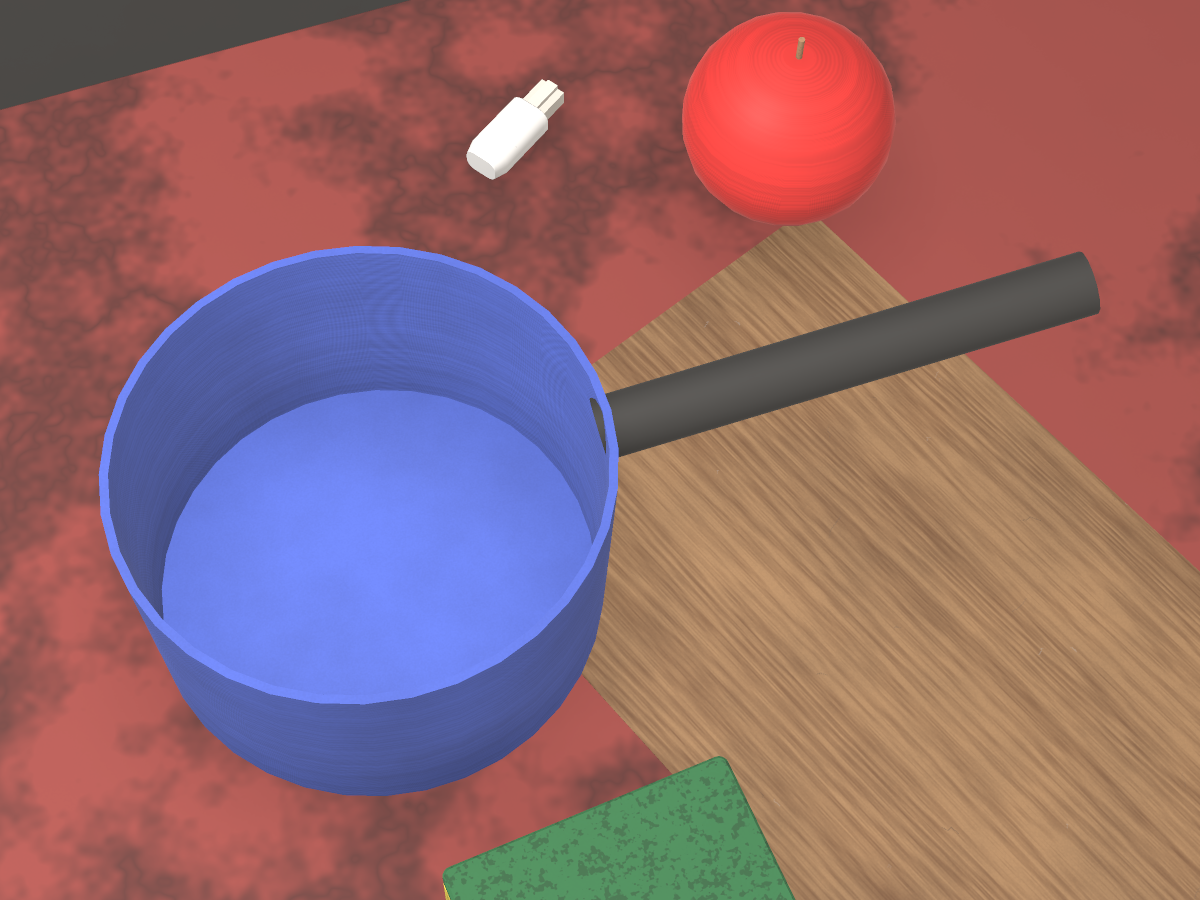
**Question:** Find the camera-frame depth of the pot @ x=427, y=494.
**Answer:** about 77.0 centimetres

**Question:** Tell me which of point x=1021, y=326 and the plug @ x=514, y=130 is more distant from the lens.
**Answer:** the plug @ x=514, y=130

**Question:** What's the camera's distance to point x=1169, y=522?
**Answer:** about 77.7 centimetres

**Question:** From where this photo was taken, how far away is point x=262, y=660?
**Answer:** about 73.7 centimetres

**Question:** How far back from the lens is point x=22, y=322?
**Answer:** about 80.6 centimetres

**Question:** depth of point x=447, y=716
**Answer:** about 66.0 centimetres

